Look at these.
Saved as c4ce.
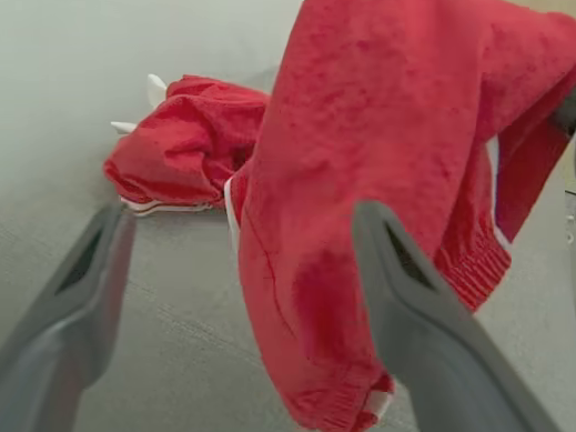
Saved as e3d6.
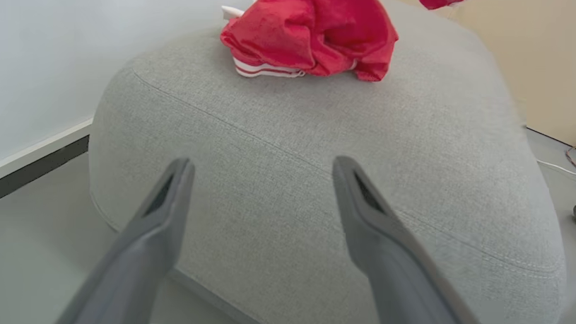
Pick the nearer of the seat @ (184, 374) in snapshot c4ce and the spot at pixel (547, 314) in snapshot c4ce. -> The seat @ (184, 374) in snapshot c4ce
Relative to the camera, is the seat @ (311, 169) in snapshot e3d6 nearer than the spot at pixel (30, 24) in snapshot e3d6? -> Yes
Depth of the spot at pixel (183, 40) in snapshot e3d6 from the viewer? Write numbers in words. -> Four hundred thirty-two millimetres
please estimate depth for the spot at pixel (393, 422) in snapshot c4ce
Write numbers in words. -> Three hundred eighty-three millimetres
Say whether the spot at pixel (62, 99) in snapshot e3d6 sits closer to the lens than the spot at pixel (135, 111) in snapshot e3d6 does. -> No
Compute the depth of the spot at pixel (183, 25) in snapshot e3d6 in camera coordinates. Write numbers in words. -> Eight hundred one millimetres
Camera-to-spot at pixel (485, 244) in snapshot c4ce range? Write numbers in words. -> Two hundred sixteen millimetres
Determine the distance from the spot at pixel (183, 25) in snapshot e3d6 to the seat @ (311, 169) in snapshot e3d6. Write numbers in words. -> Six hundred thirty-eight millimetres
